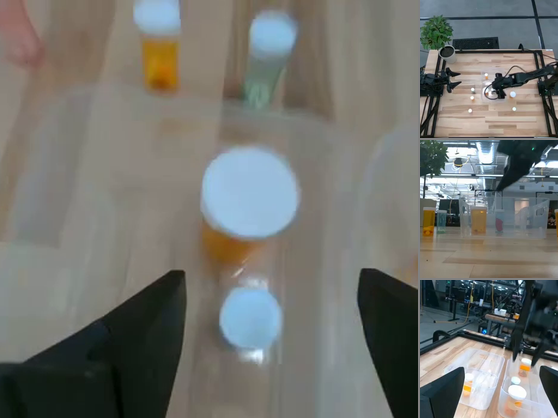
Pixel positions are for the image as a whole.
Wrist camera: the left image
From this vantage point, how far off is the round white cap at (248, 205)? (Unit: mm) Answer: 170
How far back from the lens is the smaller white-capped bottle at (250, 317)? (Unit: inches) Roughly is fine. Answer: 6
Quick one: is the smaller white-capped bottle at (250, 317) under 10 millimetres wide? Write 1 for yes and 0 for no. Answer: 0
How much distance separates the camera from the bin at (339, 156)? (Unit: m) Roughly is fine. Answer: 0.27
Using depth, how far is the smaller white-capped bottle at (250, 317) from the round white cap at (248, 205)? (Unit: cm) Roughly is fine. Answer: 5
